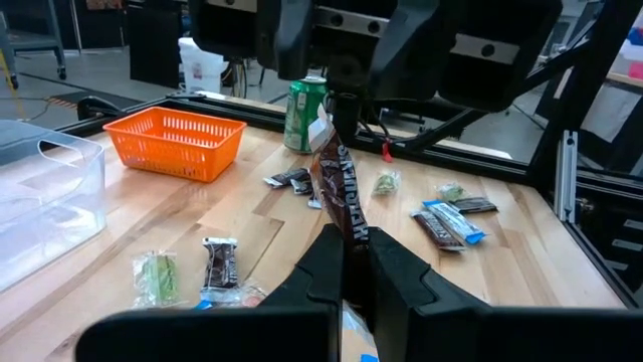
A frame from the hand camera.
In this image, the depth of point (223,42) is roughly 0.19 metres.
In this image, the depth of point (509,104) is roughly 0.18 metres.
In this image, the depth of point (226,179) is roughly 0.44 metres.
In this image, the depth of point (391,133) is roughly 0.73 metres.
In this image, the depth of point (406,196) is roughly 0.47 metres.
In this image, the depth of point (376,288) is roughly 0.08 metres.
